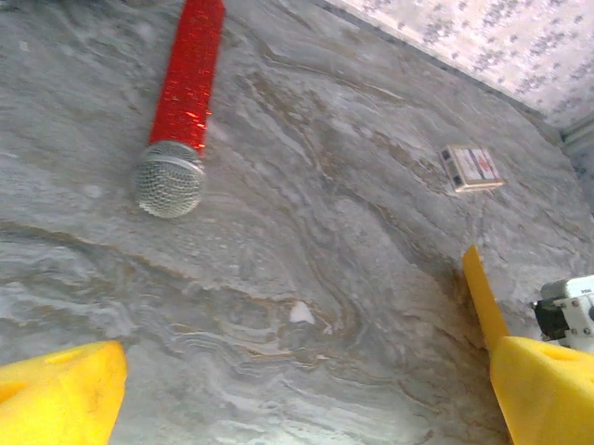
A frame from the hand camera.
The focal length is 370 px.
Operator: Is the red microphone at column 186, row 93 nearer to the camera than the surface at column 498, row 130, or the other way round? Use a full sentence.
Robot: Between the surface at column 498, row 130 and the red microphone at column 186, row 93, the lens is nearest to the red microphone at column 186, row 93.
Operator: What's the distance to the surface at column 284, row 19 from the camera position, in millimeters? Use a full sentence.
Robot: In camera coordinates, the surface at column 284, row 19 has a depth of 438 millimeters.
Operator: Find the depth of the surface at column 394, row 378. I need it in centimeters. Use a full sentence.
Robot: The surface at column 394, row 378 appears at a camera distance of 31.2 centimeters.
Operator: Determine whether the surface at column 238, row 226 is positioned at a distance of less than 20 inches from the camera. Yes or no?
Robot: yes
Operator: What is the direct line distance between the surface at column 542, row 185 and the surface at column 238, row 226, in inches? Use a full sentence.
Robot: The Euclidean distance from the surface at column 542, row 185 to the surface at column 238, row 226 measures 21.0 inches.
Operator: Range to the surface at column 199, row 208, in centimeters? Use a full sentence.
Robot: In camera coordinates, the surface at column 199, row 208 has a depth of 28.9 centimeters.
